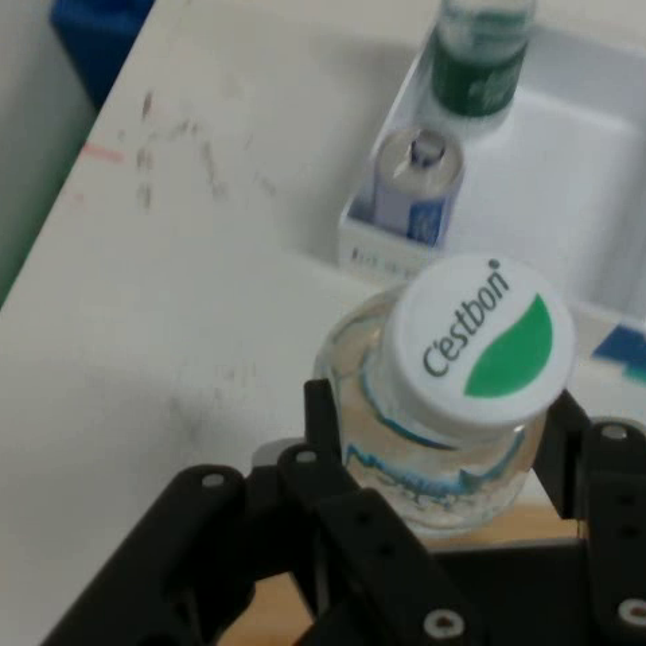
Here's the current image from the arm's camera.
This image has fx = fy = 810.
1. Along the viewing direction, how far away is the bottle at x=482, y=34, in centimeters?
Around 49.8 cm.
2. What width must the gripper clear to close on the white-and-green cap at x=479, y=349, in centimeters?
Around 3.2 cm across.
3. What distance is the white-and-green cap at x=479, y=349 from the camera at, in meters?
I'd estimate 0.144 m.
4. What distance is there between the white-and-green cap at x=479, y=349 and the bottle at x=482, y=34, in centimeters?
I get 40.5 cm.
